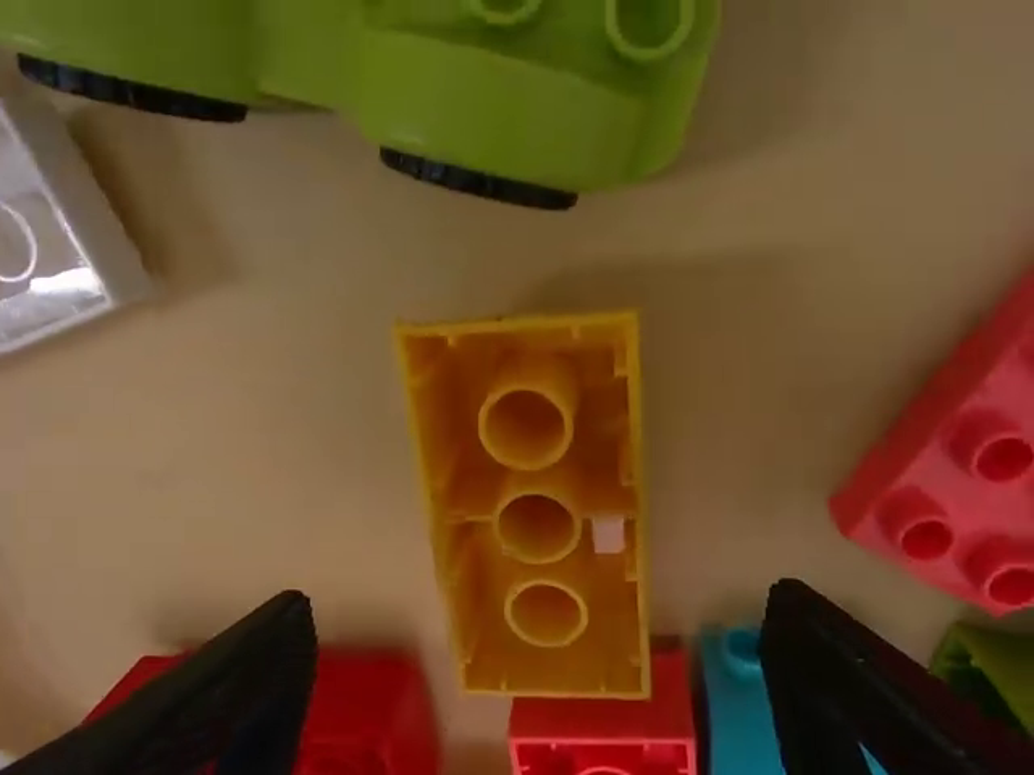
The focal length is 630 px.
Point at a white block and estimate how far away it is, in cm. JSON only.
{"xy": [57, 242], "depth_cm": 10.4}
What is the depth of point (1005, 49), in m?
0.085
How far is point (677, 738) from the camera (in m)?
0.107
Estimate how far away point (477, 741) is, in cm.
14.6
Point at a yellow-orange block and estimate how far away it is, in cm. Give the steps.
Location: (537, 506)
Opposite edges: (428, 514), (643, 504)
Apparent span = sqrt((643 - 428)^2 + (514 - 504)^2) = 215 px
Actual span: about 3.3 cm
Distance from the camera = focal length * actual span / apparent span = 630 * 3.3 / 215 = 9.7 cm
